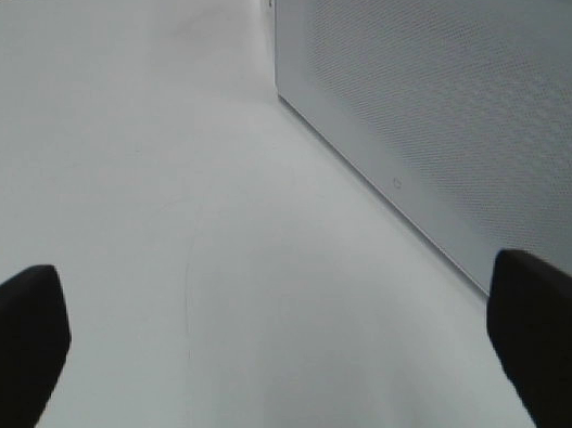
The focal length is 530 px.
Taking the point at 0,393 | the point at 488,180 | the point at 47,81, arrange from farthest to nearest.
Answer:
the point at 47,81
the point at 488,180
the point at 0,393

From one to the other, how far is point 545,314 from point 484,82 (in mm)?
227

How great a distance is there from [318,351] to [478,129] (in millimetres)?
177

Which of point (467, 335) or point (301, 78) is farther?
point (301, 78)

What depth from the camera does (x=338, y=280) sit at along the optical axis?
0.401 metres

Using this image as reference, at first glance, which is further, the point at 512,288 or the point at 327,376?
the point at 327,376

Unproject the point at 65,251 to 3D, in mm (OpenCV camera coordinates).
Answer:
(-172, 29, 420)

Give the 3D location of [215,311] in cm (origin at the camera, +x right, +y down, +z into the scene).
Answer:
(-5.0, 6.9, 38.6)

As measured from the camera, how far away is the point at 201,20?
2.059 feet

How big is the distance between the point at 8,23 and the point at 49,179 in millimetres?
282

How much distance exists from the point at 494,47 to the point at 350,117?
168 millimetres

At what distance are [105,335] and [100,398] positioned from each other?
0.043 m

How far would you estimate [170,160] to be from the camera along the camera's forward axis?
1.579ft

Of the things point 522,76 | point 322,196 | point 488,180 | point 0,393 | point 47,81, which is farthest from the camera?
point 47,81

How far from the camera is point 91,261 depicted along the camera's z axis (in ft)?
1.358

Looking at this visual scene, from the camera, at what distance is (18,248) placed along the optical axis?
422 mm

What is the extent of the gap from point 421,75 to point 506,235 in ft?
0.376

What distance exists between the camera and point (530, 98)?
10.99 inches

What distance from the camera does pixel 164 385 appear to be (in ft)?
1.158

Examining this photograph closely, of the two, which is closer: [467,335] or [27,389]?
[27,389]

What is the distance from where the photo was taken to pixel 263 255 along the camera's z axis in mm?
415

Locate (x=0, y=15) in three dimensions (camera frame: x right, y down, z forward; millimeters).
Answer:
(-346, -241, 640)

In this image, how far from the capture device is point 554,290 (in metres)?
0.100
